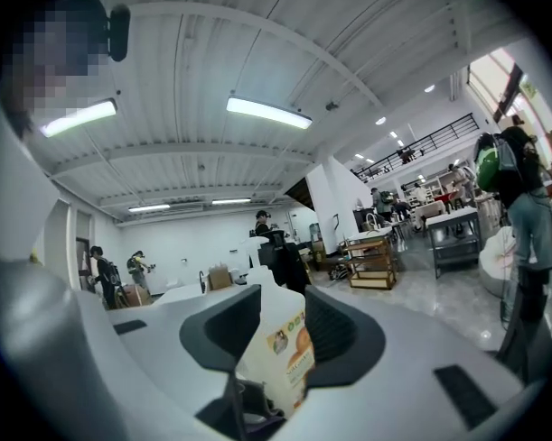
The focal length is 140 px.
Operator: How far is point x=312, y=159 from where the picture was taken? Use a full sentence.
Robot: The estimated depth of point x=312, y=159 from the camera is 320.3 cm.
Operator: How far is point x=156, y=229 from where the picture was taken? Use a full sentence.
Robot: The estimated depth of point x=156, y=229 from the camera is 398.7 cm.
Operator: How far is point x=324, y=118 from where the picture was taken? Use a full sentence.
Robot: The estimated depth of point x=324, y=118 from the camera is 208.9 cm.
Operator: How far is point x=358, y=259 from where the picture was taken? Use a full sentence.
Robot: The estimated depth of point x=358, y=259 from the camera is 201.3 cm.
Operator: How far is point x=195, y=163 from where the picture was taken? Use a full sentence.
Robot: The estimated depth of point x=195, y=163 from the camera is 257.4 cm.
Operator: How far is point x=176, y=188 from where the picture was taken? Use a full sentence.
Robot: The estimated depth of point x=176, y=188 from the camera is 323.0 cm.
